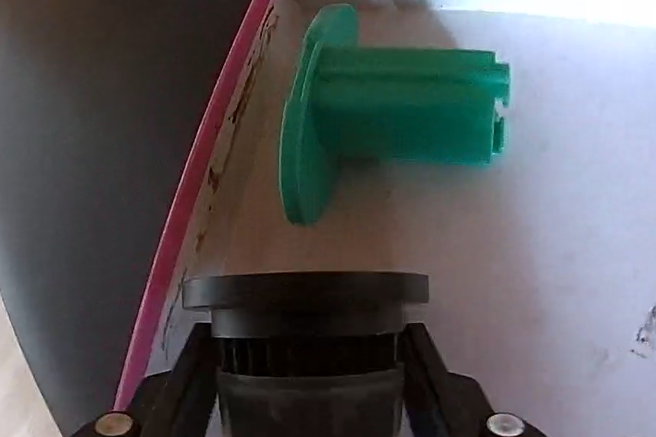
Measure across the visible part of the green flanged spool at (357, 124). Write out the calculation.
True size ≈ 6.0 cm
Edge pixels: (285, 103), (488, 164)
Apparent size = sqrt((488 - 285)^2 + (164 - 103)^2) = 212 px
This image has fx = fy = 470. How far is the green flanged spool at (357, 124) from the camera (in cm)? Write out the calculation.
Depth = focal length * true size / apparent size = 470 * 6.0 / 212 = 13.3 cm
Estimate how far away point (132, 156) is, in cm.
24.6
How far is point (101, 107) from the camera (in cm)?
28.1
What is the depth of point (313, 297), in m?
0.09
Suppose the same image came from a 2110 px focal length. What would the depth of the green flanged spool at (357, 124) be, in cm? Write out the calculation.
Depth = focal length * true size / apparent size = 2110 * 6.0 / 212 = 59.7 cm
